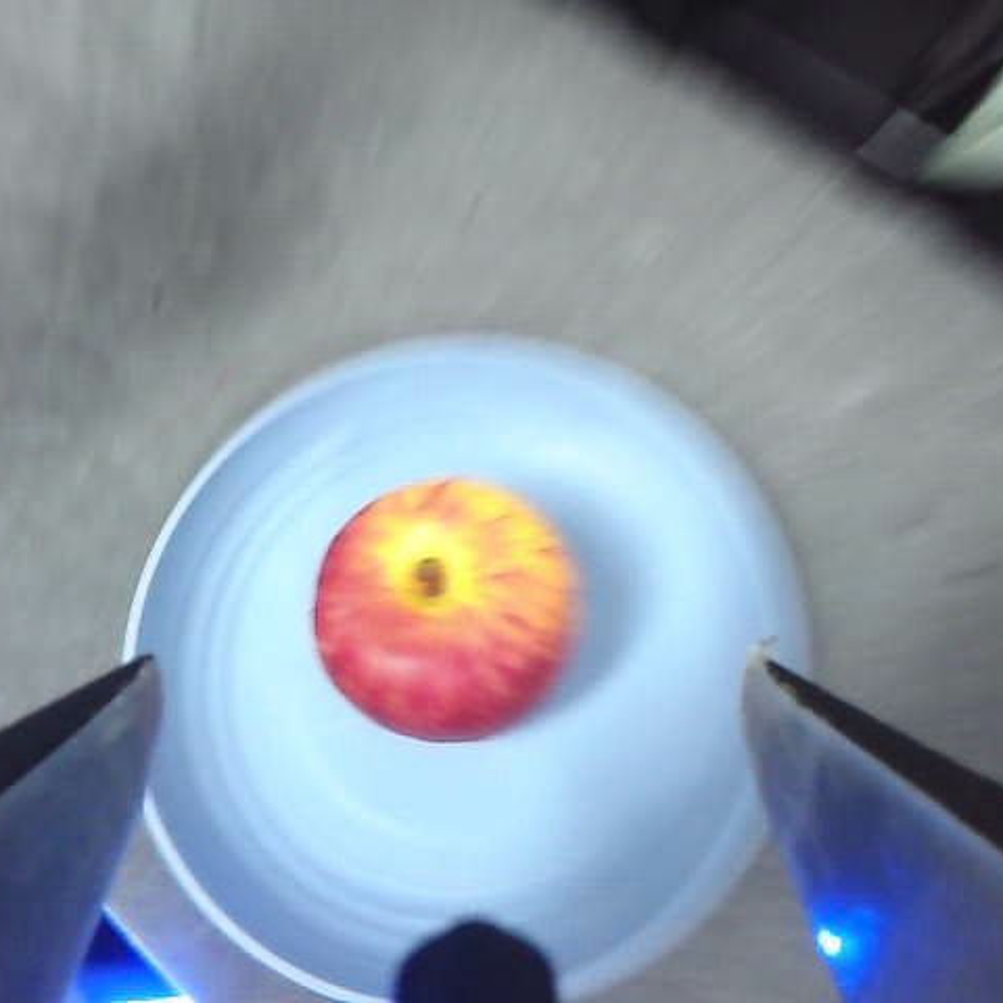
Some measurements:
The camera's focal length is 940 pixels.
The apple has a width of 7 cm.
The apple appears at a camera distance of 24 cm.
